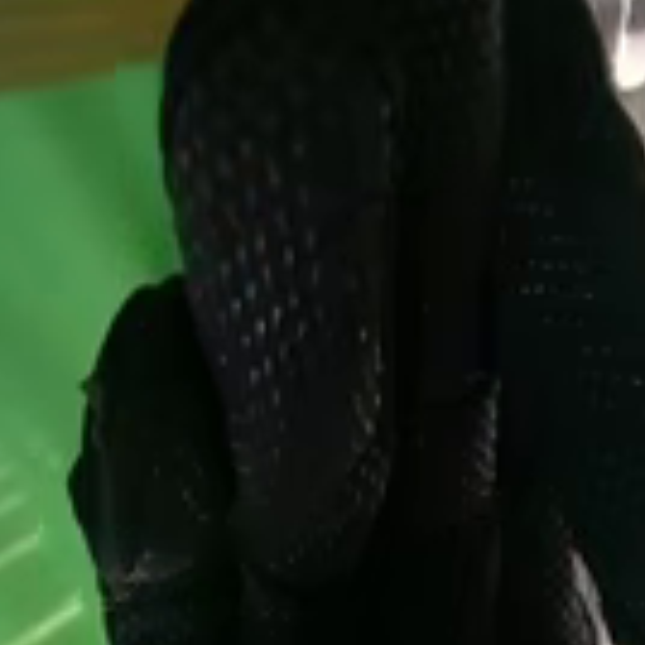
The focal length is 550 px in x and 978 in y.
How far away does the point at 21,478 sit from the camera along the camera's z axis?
112.7cm

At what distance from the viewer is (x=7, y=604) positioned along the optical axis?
1.103m

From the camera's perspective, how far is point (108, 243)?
1232 mm

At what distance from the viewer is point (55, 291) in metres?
1.170

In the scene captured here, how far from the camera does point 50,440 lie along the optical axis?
45.59 inches

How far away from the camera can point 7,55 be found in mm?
350

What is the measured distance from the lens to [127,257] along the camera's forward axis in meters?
1.255

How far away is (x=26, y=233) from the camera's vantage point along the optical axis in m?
1.144

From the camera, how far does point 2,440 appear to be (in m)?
1.111
